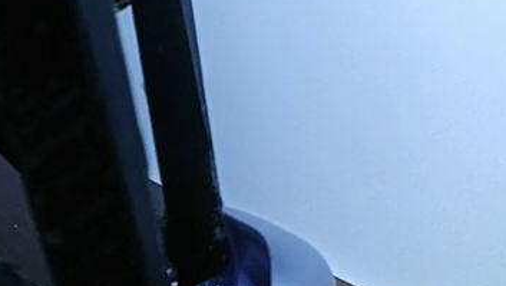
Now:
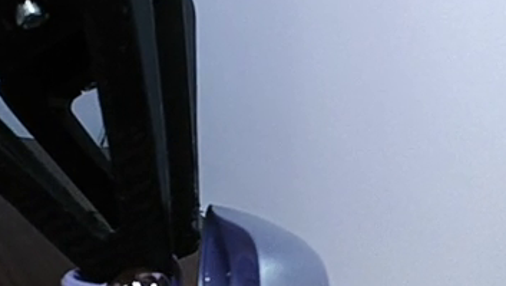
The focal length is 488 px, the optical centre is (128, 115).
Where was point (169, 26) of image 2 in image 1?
moved
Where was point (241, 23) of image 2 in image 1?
out of view
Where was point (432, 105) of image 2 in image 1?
[374, 38]
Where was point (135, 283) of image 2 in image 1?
moved
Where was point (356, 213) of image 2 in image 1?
[315, 158]
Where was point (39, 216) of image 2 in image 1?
moved
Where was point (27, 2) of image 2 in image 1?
moved
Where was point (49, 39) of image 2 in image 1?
moved
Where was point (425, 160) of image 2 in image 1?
[375, 94]
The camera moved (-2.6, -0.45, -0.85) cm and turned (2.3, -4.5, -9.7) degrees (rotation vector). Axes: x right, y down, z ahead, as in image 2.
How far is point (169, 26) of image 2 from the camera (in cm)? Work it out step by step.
Same point in image 1: it moved, so can't triangulate
Depth ≈ 13.1 cm
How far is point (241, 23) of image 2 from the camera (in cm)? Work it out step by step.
Same point in image 1: out of view, so can't triangulate
Depth ≈ 79.1 cm
